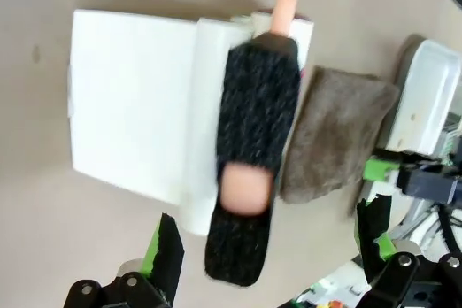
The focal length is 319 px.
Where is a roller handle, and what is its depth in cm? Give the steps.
Position in the image: (283, 12)
Edges: (273, 9), (295, 14)
Size in pixels = sqrt((295 - 273)^2 + (14 - 9)^2) = 23 px
Actual size ≈ 1.3 cm
Distance = focal length * actual size / size in pixels = 319 * 1.3 / 23 = 18.0 cm
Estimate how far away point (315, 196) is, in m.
0.39
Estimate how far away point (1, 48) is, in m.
0.13
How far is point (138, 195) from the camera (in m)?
0.23
